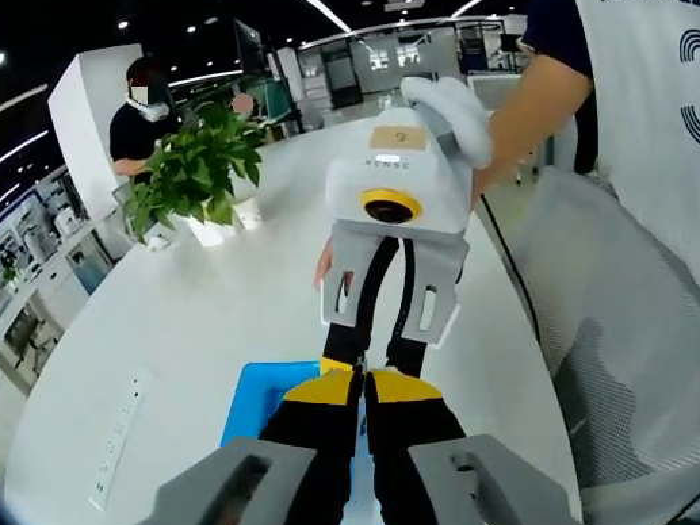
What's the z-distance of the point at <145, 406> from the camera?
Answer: About 12.7 inches.
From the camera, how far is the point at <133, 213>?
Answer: Its depth is about 20.5 inches.
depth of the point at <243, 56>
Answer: 47.1 inches or so.
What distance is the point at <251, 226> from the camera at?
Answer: It's about 27.7 inches away.
